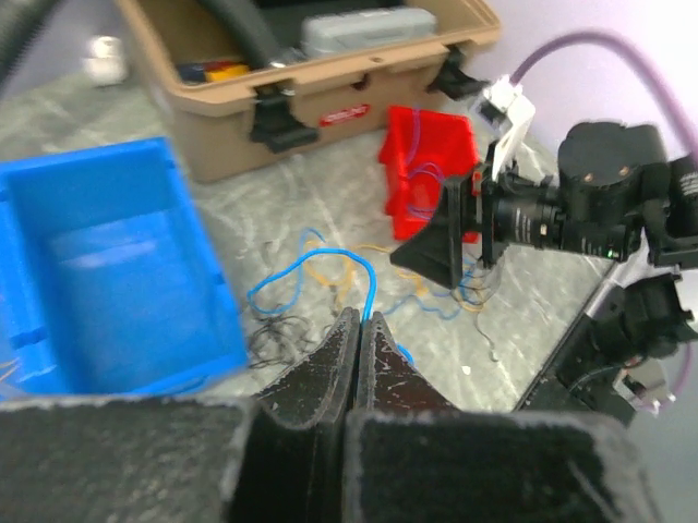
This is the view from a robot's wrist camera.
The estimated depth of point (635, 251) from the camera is 364 mm.
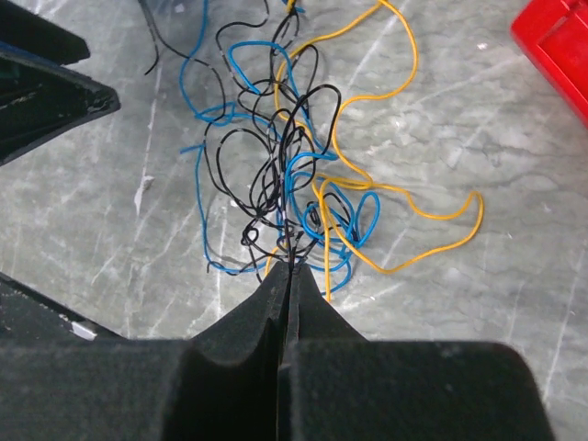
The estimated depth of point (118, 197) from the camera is 317 mm.
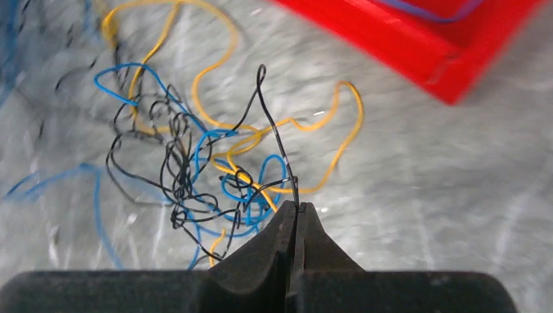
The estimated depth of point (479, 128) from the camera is 181 mm.
